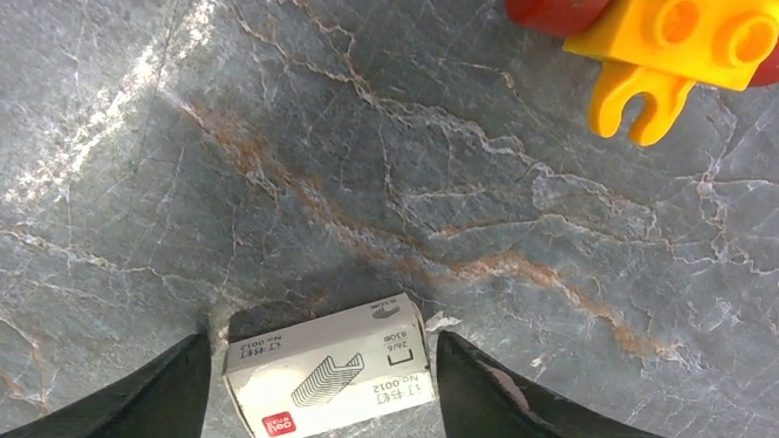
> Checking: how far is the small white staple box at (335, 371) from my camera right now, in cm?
Around 14.0 centimeters
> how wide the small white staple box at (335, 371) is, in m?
Around 0.032 meters
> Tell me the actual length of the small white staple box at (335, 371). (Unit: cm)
Around 5.5 centimeters
